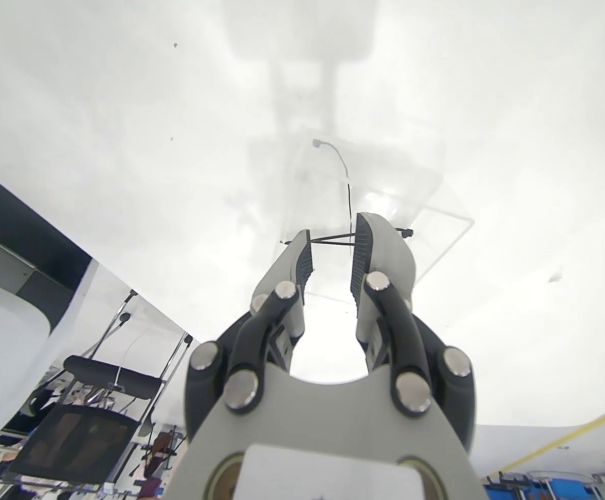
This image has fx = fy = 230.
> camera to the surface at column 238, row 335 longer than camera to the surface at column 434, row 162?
no
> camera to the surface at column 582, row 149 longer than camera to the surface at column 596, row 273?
no
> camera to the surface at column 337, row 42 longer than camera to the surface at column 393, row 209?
no
